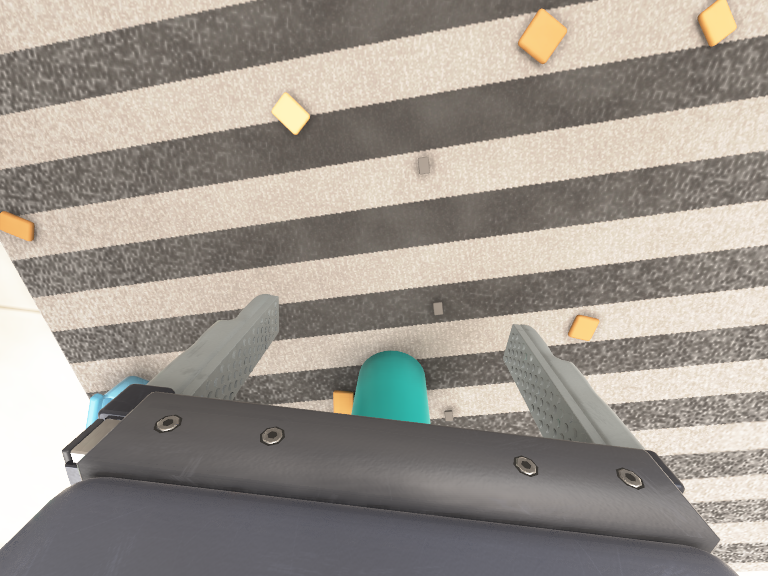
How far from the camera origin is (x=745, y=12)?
8.54 inches

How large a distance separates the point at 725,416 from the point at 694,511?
397mm

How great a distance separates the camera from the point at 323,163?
0.262 m

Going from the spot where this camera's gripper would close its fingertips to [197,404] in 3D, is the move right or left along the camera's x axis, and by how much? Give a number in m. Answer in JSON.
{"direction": "left", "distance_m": 0.044}

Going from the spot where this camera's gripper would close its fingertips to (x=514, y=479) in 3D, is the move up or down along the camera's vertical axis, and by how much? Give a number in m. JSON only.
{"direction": "down", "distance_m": 0.017}

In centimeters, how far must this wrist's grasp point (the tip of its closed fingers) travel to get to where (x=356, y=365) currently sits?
17.7

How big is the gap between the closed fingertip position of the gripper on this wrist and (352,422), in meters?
0.092

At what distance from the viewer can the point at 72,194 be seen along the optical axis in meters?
0.280

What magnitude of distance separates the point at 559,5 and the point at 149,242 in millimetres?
358

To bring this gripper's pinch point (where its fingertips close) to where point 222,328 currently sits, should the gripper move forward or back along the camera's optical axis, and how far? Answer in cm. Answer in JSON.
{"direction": "back", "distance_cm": 3.8}

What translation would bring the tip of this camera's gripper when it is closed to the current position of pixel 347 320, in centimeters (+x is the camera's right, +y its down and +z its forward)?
(-3.8, 1.1, 14.8)

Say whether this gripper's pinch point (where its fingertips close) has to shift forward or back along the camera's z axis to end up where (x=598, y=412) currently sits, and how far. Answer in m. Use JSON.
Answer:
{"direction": "back", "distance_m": 0.059}

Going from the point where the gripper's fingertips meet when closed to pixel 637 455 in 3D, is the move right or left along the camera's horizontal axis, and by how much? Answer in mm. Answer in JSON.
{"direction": "right", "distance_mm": 50}

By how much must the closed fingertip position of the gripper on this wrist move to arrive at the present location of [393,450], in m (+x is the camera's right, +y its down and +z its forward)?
(-0.003, 0.013, -0.096)

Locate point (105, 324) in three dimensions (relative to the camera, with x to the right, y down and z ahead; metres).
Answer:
(-0.269, 0.035, 0.324)

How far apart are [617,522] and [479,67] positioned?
0.264 meters

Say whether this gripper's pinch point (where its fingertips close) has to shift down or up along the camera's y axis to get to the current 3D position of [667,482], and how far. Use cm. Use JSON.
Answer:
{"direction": "down", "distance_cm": 1.9}

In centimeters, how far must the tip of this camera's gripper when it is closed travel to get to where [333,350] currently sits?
17.3

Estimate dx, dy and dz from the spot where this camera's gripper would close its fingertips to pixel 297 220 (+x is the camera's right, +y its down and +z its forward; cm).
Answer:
(-7.6, -7.5, 11.6)

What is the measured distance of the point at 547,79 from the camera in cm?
23.5
